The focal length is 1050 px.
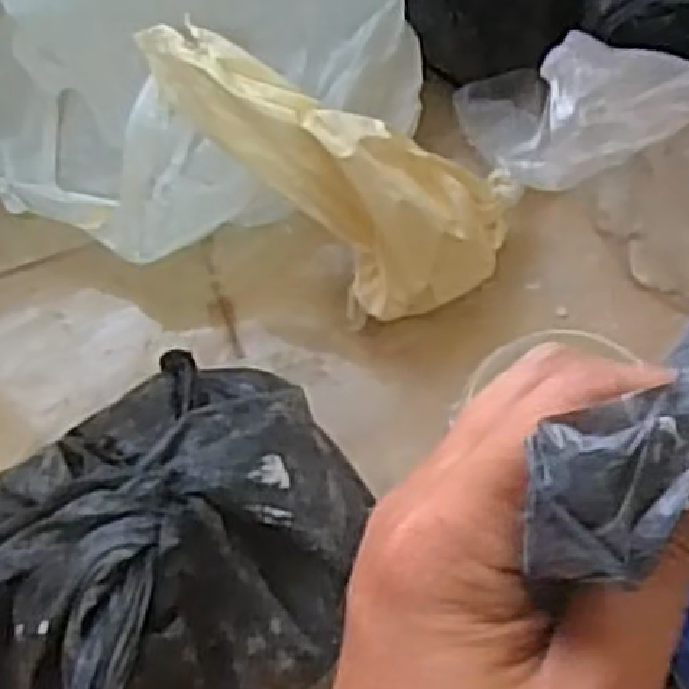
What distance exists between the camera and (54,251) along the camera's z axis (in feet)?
2.63

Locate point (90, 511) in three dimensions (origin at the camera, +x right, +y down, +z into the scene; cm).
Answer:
(-12.0, 7.8, 51.5)

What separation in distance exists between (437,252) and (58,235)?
0.30 m

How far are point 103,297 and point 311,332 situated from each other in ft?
0.51

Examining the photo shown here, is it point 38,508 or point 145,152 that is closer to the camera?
point 38,508

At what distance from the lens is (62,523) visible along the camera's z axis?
52.0 cm

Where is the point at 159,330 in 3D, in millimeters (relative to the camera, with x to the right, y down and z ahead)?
(-130, -11, 750)

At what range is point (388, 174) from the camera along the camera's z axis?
63.6 cm

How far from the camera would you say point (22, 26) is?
669mm

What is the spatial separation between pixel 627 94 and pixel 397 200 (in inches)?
7.64

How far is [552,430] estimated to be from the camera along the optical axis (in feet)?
0.64

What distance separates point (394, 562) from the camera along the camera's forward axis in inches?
8.29

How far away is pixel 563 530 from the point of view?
0.19 m

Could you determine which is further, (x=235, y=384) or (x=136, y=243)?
(x=136, y=243)

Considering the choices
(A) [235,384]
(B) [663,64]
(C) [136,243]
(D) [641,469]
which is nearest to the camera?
(D) [641,469]

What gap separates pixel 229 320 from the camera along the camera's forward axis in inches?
29.69

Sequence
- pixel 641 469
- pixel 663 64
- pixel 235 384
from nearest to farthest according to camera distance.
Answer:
pixel 641 469
pixel 663 64
pixel 235 384

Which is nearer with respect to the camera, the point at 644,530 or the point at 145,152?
the point at 644,530

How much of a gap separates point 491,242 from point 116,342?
0.27m

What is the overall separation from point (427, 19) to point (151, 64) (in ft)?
0.74

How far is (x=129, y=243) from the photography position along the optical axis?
719mm

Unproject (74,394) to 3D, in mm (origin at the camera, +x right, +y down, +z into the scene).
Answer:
(-178, 32, 709)

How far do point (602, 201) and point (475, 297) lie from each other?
0.12 meters
